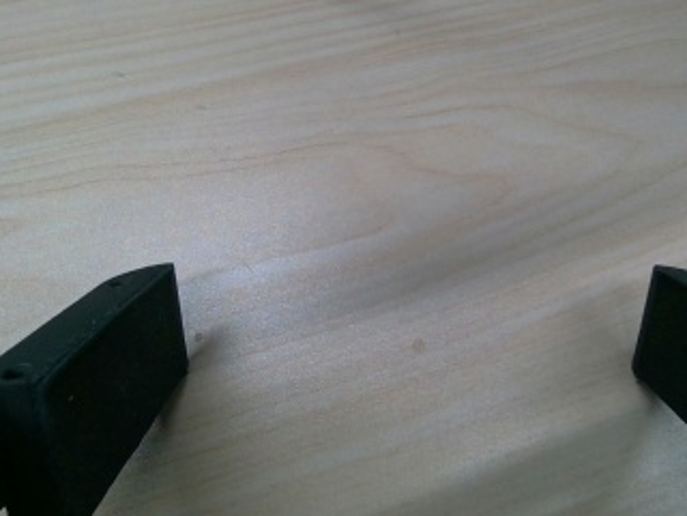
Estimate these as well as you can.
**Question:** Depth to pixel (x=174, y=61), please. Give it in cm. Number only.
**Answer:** 20.4

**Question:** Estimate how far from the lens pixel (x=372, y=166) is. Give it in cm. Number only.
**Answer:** 17.5

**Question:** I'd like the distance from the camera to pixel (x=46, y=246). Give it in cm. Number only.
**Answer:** 16.2

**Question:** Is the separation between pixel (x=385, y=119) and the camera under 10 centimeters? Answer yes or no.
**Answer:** No

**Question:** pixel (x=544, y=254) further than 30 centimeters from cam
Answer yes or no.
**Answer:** No

